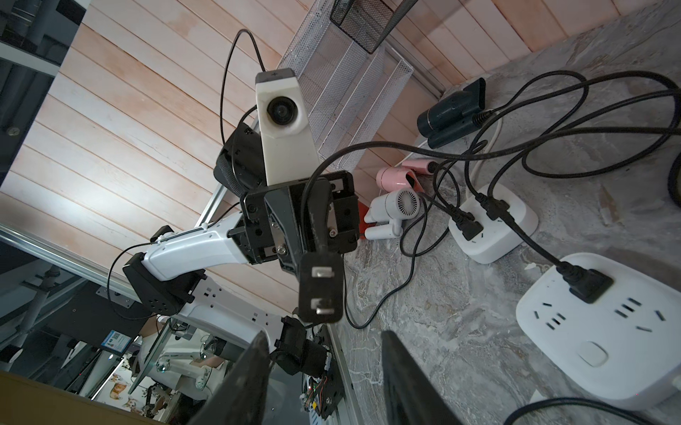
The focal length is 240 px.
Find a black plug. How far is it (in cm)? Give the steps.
Position in the image: (587, 282)
Edges: (574, 294), (587, 269)
Size in pixels = √((587 - 574)² + (294 - 269)²) = 28 px
True size ≈ 2.5 cm
Depth = focal length × true size / size in pixels = 240 × 2.5 / 28 = 21.4 cm
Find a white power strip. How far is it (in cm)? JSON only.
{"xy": [587, 347], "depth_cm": 19.7}
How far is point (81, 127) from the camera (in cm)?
66.0
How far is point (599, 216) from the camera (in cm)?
25.4
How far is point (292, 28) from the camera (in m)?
0.685
